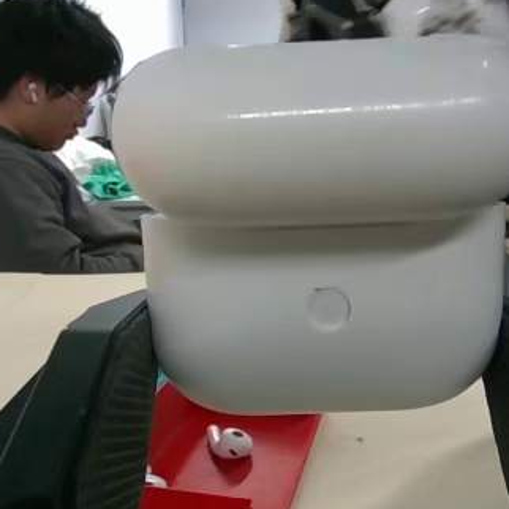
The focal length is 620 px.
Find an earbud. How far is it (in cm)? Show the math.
Pixel: (231, 444)
Opposite edges: (207, 442), (252, 442)
Size in the image = 252 - 207 = 45 px
Real size ≈ 2.4 cm
Depth = focal length · real size / size in the image = 620 · 2.4 / 45 = 33.1 cm
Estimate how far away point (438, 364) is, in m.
0.085
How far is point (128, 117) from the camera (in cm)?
7.5
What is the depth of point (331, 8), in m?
0.150
